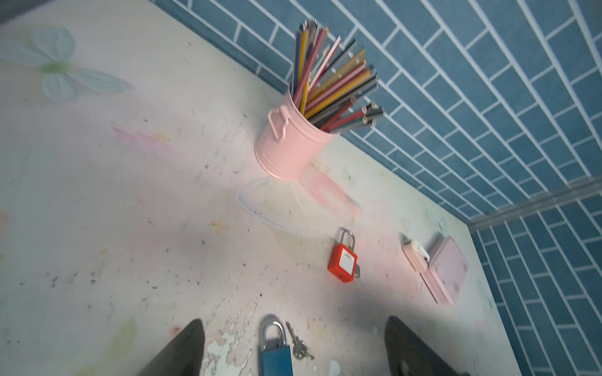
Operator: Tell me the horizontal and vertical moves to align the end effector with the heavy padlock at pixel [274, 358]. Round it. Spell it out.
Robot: Left one inch; down six inches
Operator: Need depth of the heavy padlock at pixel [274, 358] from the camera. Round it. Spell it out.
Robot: Nine inches
